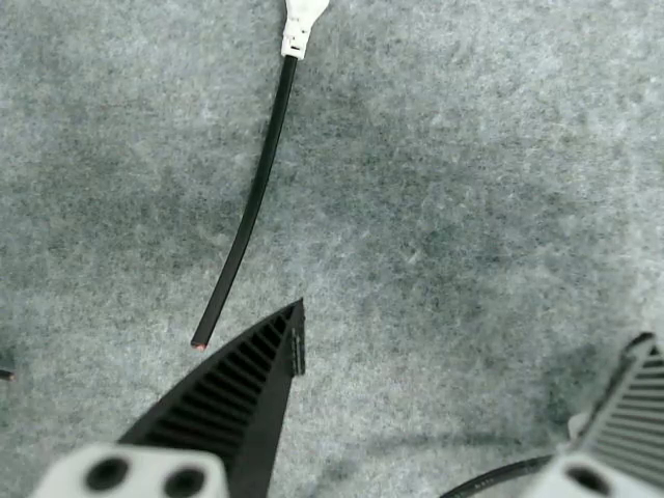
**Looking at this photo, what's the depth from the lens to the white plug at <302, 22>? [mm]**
193 millimeters

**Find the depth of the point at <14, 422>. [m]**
0.202 meters

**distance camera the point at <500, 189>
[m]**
0.191 meters

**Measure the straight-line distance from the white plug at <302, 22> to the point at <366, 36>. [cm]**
2.7 centimeters

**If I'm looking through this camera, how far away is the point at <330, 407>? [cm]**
19.4 centimeters

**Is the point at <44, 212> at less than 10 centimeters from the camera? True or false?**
False

